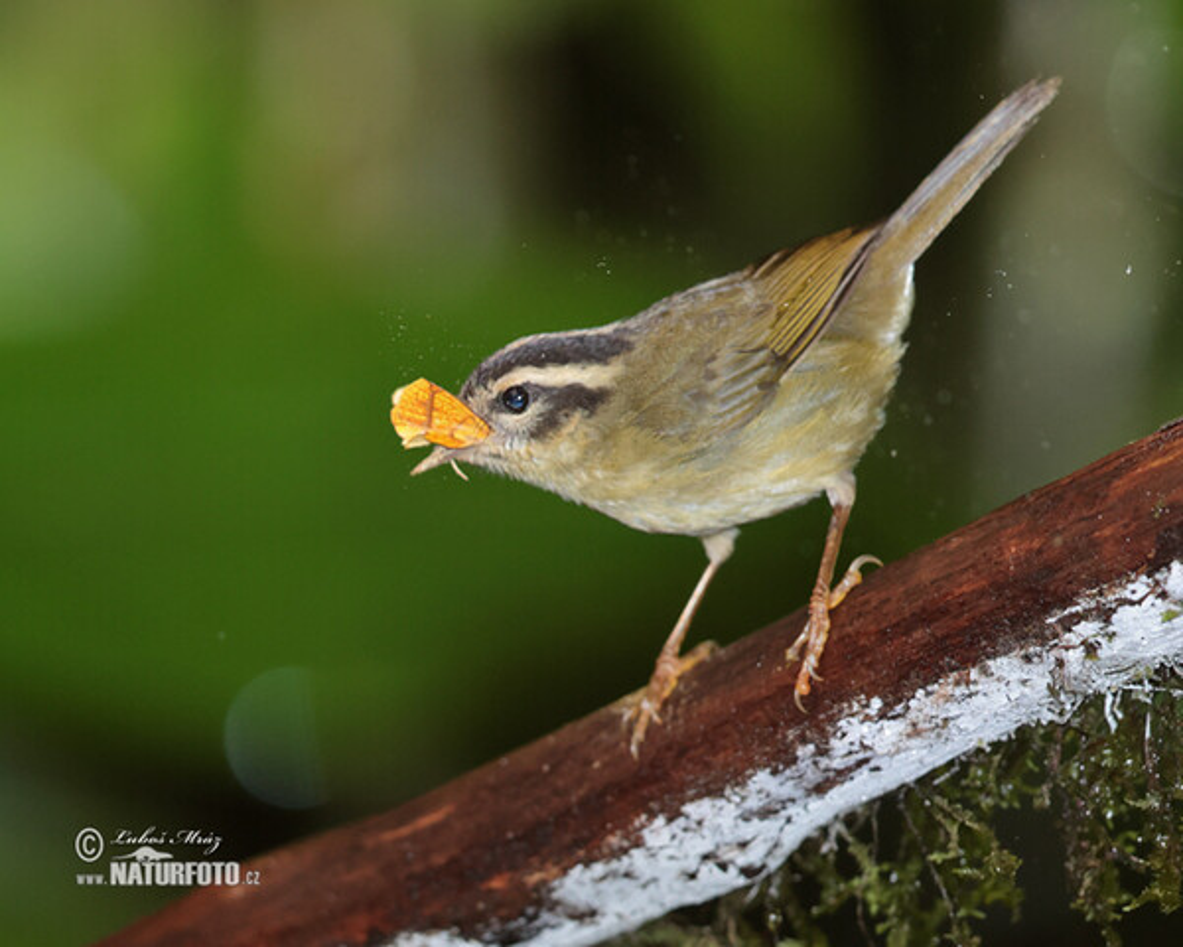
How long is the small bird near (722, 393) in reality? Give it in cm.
12.6 cm
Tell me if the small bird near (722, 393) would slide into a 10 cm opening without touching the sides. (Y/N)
Y
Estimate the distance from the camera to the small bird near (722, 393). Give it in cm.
34.0 cm
